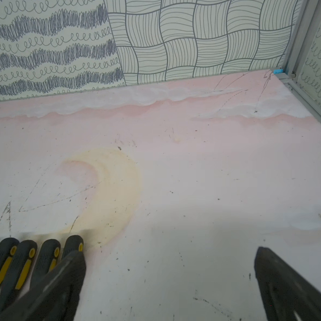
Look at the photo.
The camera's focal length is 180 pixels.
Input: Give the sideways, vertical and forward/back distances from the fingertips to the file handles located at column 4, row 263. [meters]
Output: left 0.162; down 0.081; forward 0.051
